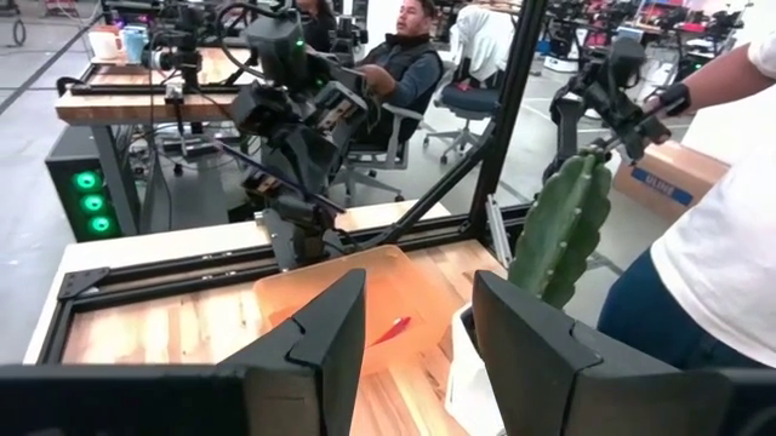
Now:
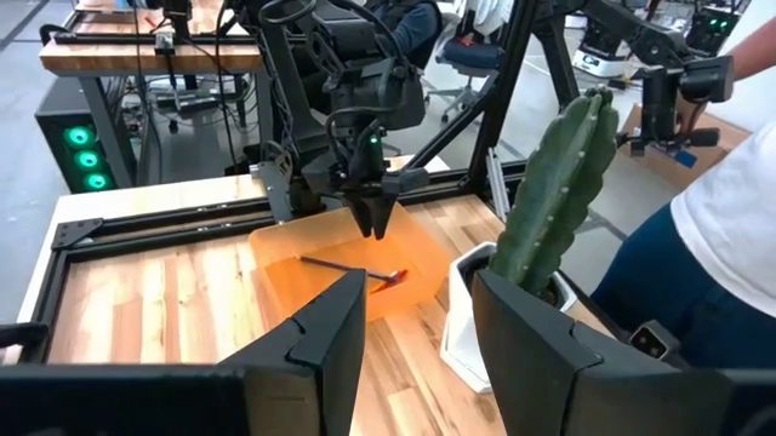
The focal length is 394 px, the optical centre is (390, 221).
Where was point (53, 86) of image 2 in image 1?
[65, 133]
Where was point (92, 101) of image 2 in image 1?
[102, 147]
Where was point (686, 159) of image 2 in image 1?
[682, 197]
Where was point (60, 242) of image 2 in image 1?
[66, 292]
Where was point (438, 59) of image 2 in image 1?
[436, 104]
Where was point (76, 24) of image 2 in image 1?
[91, 76]
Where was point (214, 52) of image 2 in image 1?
[221, 101]
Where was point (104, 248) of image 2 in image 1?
[110, 298]
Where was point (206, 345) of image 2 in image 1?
hidden
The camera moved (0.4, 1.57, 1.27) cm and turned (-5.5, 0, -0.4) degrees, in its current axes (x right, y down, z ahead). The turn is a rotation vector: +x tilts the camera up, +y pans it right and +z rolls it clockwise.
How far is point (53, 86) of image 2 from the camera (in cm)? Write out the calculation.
Match in image 1: (65, 133)
Lens distortion: small
Without the rotation = (65, 133) rotated by (5.5, 0, 0.4) degrees = (57, 90)
Disparity in x = 57 - 53 = 4 px, too small to triangulate
Depth ≈ 189.4 cm
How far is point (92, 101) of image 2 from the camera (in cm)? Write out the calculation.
Match in image 1: (102, 147)
Lens distortion: small
Without the rotation = (102, 147) rotated by (5.5, 0, 0.4) degrees = (96, 105)
Disparity in x = 96 - 92 = 4 px, too small to triangulate
Depth ≈ 139.4 cm
